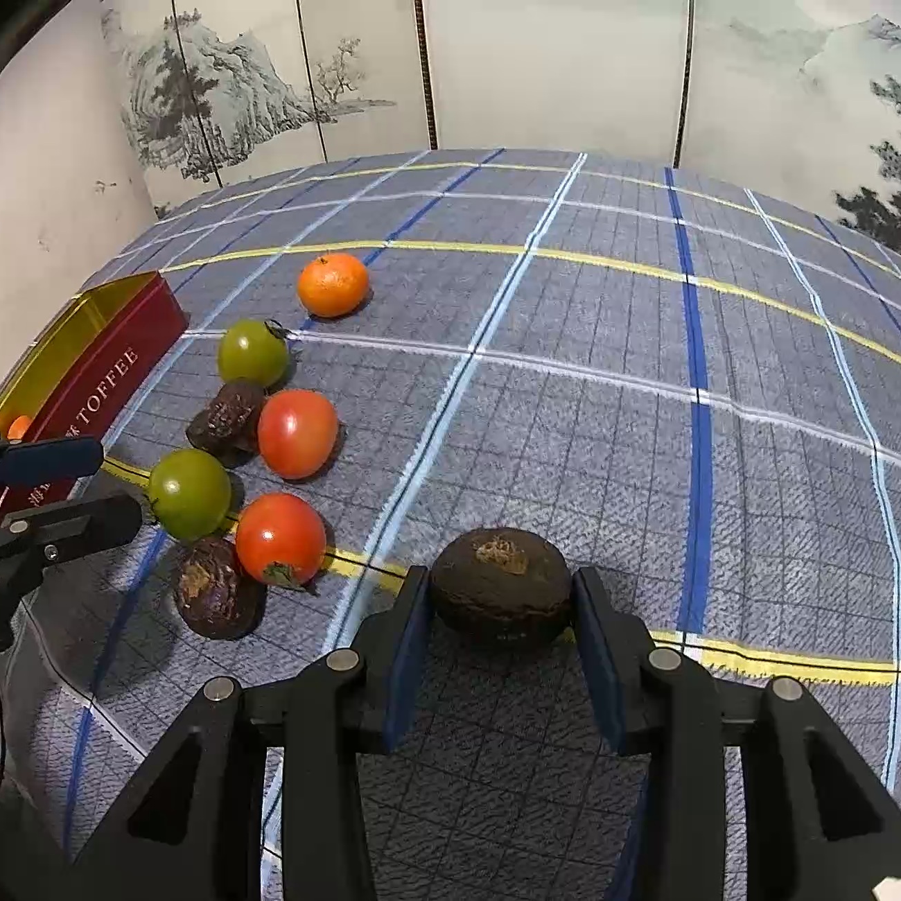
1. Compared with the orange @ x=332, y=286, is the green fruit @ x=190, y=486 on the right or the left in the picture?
Left.
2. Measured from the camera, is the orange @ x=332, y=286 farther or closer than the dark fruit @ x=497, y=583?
Farther.
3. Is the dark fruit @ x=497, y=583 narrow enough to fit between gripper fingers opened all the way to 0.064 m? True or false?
True.
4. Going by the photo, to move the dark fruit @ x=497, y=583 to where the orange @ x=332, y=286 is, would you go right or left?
Left.
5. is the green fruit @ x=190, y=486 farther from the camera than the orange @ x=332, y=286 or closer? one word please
Closer.
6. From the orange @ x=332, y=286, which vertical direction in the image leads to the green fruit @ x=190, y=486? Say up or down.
Down.
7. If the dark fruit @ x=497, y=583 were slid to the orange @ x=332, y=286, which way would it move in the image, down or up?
Up.
